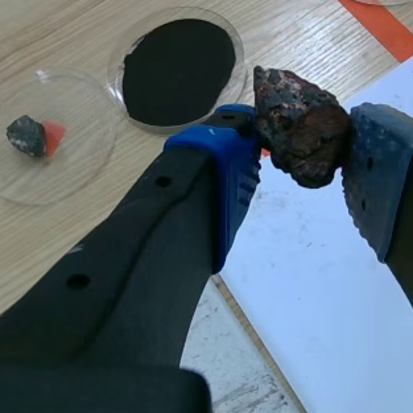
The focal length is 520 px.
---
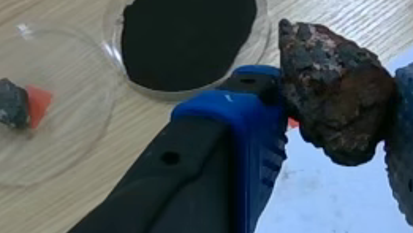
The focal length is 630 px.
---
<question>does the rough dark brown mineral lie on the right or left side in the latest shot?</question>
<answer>right</answer>
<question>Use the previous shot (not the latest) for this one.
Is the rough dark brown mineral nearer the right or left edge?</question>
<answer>right</answer>
